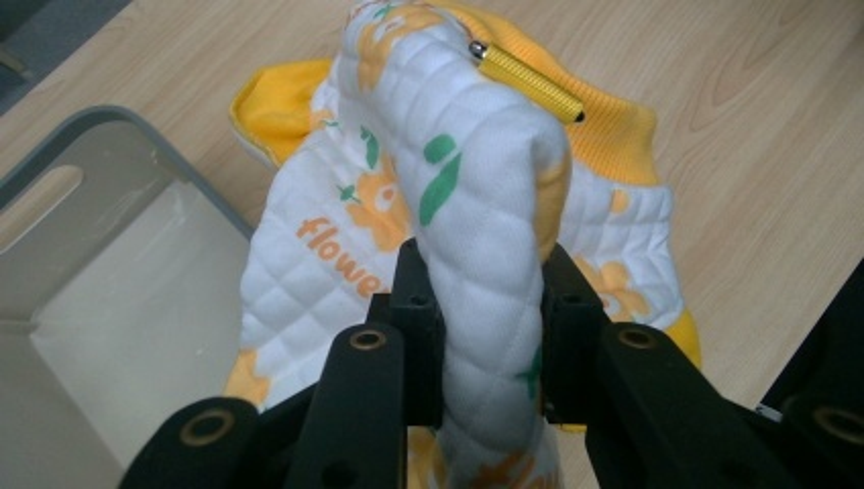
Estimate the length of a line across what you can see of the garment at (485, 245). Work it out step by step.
Actual span ~ 12.3 cm
Edges: (252, 240), (666, 249)
Apparent span = sqrt((666 - 252)**2 + (249 - 240)**2) = 414 px
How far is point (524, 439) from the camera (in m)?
0.080
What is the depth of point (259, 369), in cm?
11.8
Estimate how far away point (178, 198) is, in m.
0.346
